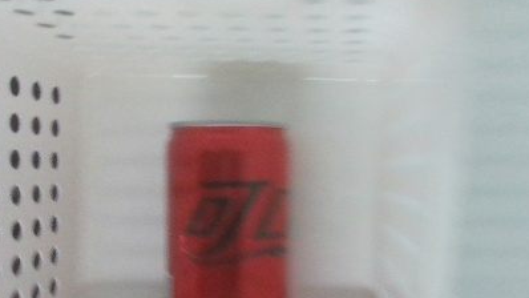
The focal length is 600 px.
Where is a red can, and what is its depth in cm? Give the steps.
Position in the image: (227, 177)
Endpoints: (172, 280), (285, 280)
Size in the image = 285 - 172 = 113 px
Actual size ≈ 4.8 cm
Depth = focal length * actual size / size in the image = 600 * 4.8 / 113 = 25.5 cm
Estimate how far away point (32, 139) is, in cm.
25.6
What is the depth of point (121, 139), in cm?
29.7
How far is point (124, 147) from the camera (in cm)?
29.7
